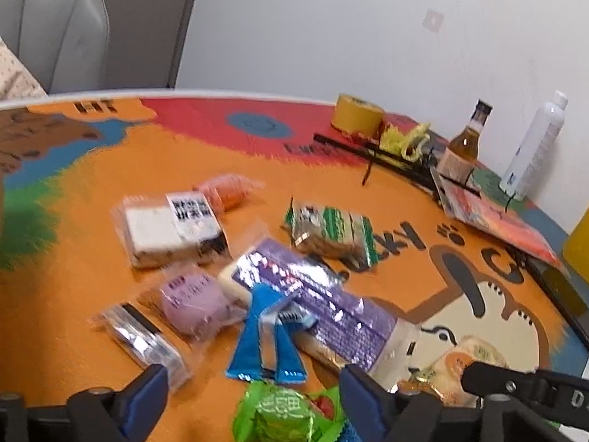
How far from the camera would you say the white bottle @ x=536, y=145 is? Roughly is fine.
597 mm.
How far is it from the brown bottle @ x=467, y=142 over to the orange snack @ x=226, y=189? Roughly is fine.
411 mm.
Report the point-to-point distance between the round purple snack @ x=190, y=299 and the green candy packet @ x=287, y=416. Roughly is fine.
85 mm.
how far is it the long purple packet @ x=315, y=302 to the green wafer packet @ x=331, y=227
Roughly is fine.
108 mm.
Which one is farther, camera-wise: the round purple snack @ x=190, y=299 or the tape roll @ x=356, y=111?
The tape roll.
